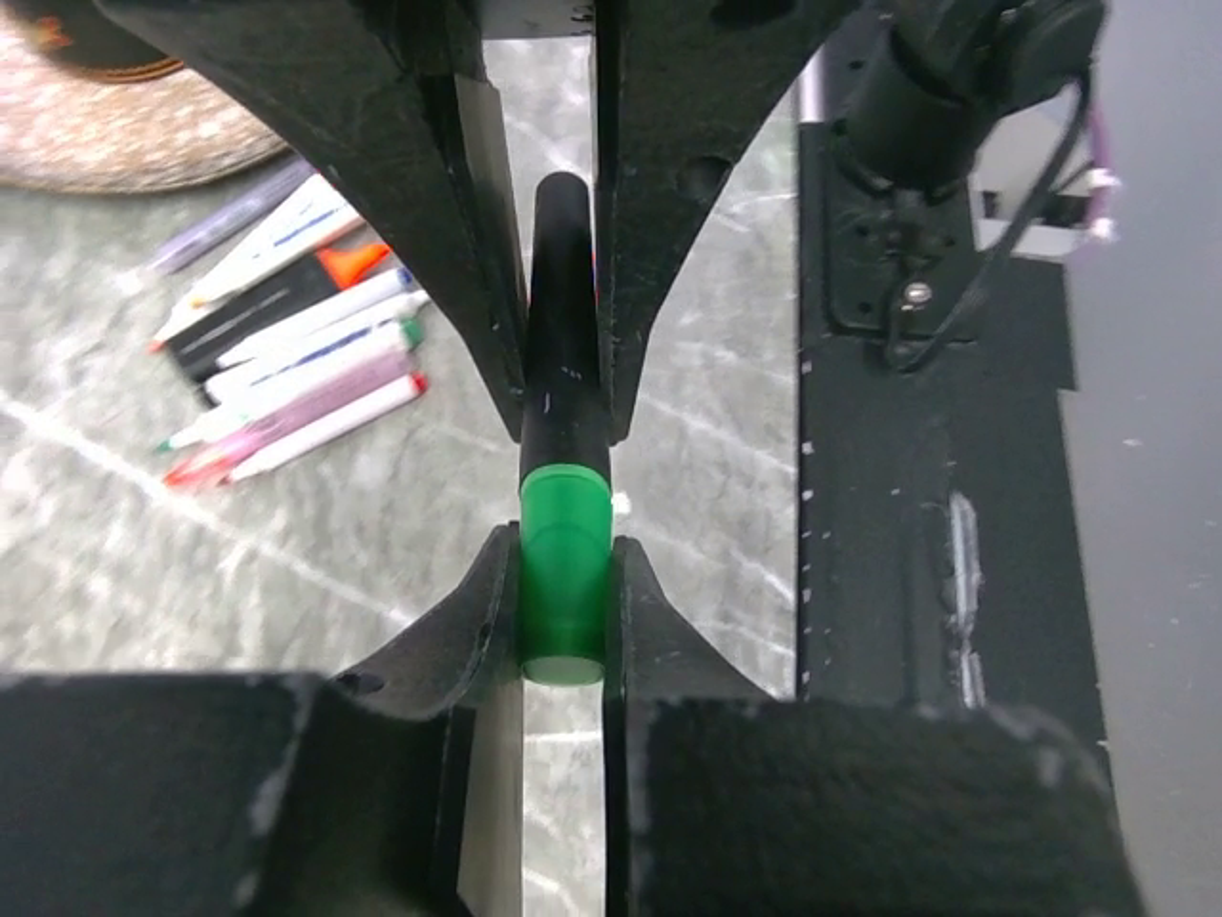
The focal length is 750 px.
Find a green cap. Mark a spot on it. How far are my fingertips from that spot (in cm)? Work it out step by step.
Where the fingertips would meet: pixel (578, 552), depth ≈ 14.9 cm
Green cap: pixel (566, 497), depth ≈ 12.5 cm
Ahead = object depth − fingertip depth = 12.5 − 14.9 = -2.4 cm
Right of the fingertips ≈ -0.1 cm
Down from the fingertips ≈ -1.2 cm
Distance = √(ahead² + right² + down²) = √((-2.4)² + (-0.1)² + (-1.2)²) = 2.7 cm
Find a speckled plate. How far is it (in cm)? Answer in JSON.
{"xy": [79, 134], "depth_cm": 33.4}
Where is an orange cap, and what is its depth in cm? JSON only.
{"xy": [346, 268], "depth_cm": 31.3}
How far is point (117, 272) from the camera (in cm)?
32.2
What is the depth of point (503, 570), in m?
0.119
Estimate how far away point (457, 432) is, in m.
0.307
